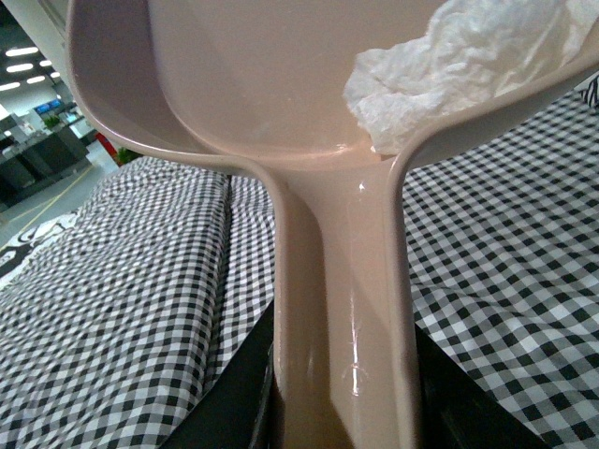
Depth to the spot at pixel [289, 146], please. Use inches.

6.7in

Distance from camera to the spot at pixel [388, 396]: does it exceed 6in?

no

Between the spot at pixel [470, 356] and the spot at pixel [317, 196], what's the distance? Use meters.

0.306m

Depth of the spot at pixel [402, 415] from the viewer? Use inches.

2.8in

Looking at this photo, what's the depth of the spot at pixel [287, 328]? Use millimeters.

78mm

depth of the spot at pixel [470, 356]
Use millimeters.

337mm

